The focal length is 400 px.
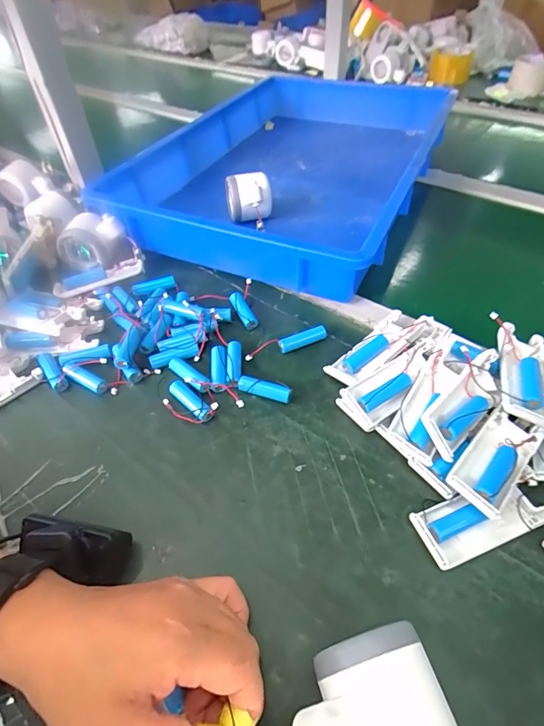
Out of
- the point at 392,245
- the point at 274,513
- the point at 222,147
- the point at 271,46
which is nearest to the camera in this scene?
the point at 274,513

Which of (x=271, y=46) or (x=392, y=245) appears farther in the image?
(x=271, y=46)

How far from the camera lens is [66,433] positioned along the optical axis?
1.167 ft

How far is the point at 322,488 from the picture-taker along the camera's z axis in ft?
1.026

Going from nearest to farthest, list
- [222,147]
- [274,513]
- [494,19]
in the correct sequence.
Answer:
1. [274,513]
2. [222,147]
3. [494,19]

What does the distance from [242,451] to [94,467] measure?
12.3cm

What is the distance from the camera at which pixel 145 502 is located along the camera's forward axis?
308 millimetres

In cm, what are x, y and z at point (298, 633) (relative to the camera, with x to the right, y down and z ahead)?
(1.6, 17.1, 25.2)

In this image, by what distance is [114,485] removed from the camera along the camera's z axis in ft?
1.046

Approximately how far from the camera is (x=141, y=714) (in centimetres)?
17.8

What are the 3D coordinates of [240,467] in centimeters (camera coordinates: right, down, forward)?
(-2.6, 8.5, 32.5)

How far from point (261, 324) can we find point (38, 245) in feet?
0.998

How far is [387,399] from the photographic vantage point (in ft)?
1.098

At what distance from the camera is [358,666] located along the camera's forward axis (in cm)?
19.5

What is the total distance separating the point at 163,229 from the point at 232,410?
0.788ft

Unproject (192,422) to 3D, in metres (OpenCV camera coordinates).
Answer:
(-0.069, 0.052, 0.347)

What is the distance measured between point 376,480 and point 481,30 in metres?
1.169

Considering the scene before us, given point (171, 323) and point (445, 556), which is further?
point (171, 323)

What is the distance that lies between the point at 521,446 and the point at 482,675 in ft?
0.519

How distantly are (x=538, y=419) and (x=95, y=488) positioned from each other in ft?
1.160

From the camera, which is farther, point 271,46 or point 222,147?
point 271,46

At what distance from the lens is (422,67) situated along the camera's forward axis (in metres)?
0.999

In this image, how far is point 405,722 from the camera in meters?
0.185
